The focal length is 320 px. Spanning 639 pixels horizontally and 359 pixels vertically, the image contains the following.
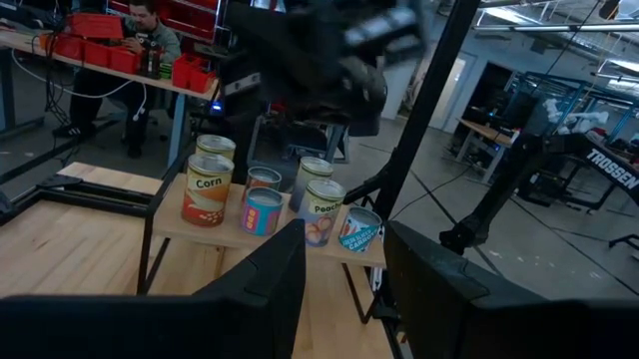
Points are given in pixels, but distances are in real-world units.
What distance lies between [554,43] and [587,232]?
274.6cm

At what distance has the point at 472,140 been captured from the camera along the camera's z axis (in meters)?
5.079

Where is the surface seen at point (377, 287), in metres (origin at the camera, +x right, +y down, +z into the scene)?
(0.126, 0.237, 0.726)

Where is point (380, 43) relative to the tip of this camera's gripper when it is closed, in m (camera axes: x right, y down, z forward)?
(0.034, -0.123, 0.130)

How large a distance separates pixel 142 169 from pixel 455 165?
432.6 cm

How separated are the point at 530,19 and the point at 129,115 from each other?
5.203m

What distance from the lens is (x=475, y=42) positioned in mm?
4767

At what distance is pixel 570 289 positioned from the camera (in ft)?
9.528

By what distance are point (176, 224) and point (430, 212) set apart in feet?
10.891

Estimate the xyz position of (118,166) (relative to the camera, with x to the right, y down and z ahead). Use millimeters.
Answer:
(-1606, -130, 2532)

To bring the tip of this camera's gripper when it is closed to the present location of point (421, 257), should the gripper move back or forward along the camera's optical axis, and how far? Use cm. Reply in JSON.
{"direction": "back", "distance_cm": 3.2}

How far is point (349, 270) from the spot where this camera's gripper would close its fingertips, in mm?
686

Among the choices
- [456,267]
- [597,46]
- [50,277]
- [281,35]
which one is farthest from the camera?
[597,46]

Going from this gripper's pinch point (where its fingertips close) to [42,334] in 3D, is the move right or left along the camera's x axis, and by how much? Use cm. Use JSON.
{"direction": "left", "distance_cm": 4.1}

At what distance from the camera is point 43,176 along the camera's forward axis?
2.156 metres

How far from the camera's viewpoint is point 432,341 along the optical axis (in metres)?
0.073

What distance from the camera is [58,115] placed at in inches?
105.46

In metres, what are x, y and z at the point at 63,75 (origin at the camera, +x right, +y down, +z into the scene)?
(-1.906, -0.792, 2.359)

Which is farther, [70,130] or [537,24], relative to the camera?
[537,24]

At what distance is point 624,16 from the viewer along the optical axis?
3754mm

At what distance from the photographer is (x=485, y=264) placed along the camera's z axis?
2883 millimetres

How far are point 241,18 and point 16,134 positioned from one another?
10.728 feet

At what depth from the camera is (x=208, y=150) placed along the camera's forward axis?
53.4cm

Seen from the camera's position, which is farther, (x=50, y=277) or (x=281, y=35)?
(x=50, y=277)

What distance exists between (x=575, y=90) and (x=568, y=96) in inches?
4.43

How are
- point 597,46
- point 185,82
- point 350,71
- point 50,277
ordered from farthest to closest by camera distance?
point 597,46
point 185,82
point 50,277
point 350,71

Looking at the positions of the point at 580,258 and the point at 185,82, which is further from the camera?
the point at 580,258
